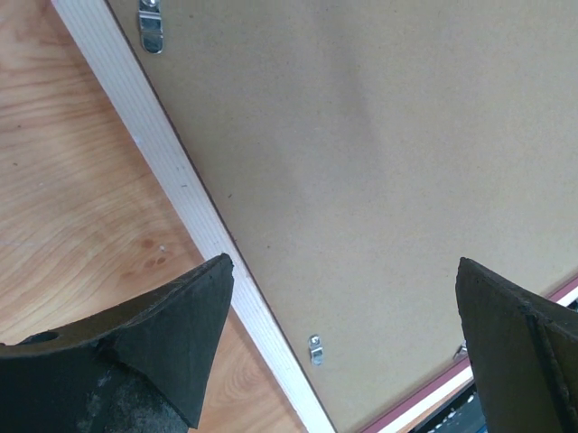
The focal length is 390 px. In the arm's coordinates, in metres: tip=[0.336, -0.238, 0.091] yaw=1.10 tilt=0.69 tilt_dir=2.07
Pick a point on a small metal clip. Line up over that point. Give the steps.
Small metal clip: at (316, 351)
Going straight down, the gripper lands at: (282, 207)
Gap right in the picture ~ 0.020 m
Gap up in the picture ~ -0.104 m
Picture right, in the arm's axes = (cos(yaw), sin(yaw)) = (cos(1.10), sin(1.10)) = (0.454, 0.891)
Picture up, in the arm's axes = (-sin(yaw), cos(yaw)) = (-0.891, 0.454)
Move = gap right * picture right + gap up * picture up = 0.020 * (0.454, 0.891) + (-0.104) * (-0.891, 0.454) = (0.102, -0.029) m
Target = tip + move = (0.336, -0.238) + (0.102, -0.029) = (0.438, -0.267) m
Length of the move = sqrt(0.102**2 + (-0.029)**2) = 0.106 m
Already lined up (within 0.02 m)? 0.106 >= 0.02, so no
